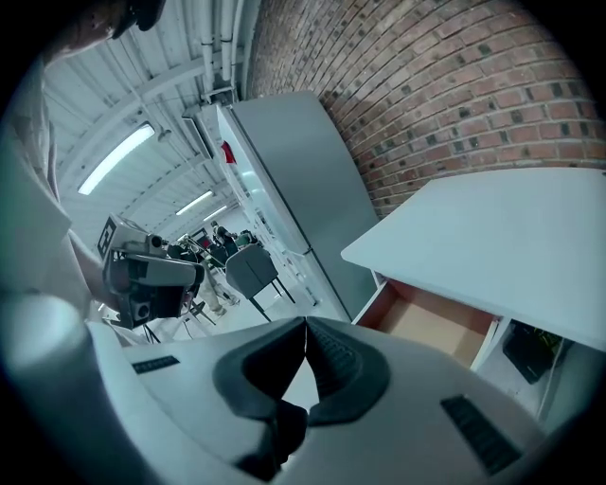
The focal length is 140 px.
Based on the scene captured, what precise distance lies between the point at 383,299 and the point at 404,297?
2.74 inches

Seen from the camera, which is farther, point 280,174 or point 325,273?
point 325,273

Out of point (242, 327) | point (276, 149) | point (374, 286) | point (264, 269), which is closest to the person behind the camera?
point (276, 149)

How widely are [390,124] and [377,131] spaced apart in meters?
0.086

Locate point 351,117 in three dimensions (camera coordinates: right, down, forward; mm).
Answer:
(269, -740, 646)

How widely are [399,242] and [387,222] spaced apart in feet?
0.428

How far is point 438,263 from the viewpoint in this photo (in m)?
0.179

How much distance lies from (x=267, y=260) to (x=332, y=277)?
2.365 ft

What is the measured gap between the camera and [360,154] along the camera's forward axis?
776 millimetres

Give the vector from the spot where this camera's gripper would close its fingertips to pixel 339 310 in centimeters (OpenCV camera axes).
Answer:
(21.7, 34.4, 72.1)

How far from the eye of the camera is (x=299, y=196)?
66.7 cm

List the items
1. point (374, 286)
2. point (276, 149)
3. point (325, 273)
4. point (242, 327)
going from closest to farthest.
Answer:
1. point (276, 149)
2. point (325, 273)
3. point (374, 286)
4. point (242, 327)

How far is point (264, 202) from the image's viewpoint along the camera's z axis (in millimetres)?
751

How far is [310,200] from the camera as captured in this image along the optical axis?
690 mm

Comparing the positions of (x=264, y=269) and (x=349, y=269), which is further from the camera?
(x=264, y=269)

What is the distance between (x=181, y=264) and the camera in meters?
0.132

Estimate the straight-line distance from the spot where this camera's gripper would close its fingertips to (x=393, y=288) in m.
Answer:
0.398

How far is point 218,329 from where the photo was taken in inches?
70.73

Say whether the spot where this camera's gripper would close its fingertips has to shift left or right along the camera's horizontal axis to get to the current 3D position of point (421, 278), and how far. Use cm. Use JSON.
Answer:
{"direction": "right", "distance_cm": 18.1}

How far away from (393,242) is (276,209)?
0.509 m

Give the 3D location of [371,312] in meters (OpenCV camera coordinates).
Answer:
(0.193, 0.193, 0.374)

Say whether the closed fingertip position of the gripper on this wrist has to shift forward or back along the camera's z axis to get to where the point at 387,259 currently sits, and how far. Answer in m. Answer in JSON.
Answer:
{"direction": "forward", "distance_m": 0.153}

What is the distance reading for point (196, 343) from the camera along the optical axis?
0.051 meters

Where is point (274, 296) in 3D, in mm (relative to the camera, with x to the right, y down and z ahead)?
(-439, 710, 1942)

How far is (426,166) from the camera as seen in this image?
0.497m

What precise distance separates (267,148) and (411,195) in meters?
0.779

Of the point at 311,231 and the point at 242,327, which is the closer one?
the point at 311,231
